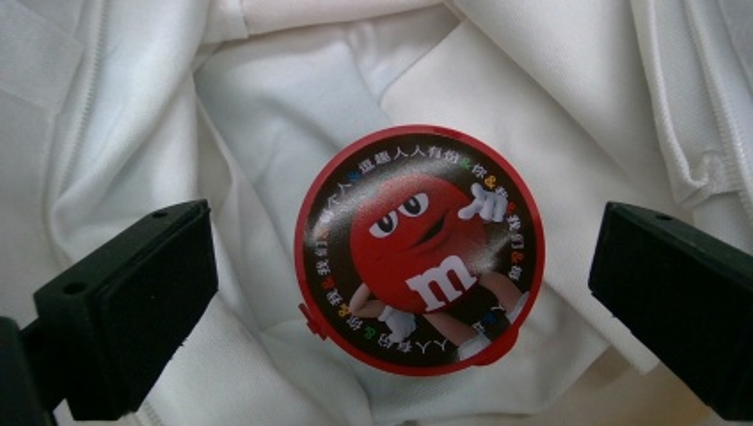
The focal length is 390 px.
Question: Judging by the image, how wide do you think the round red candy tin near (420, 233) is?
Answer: Maybe 0.063 meters.

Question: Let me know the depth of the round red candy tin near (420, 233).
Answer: Roughly 0.097 meters from the viewpoint.

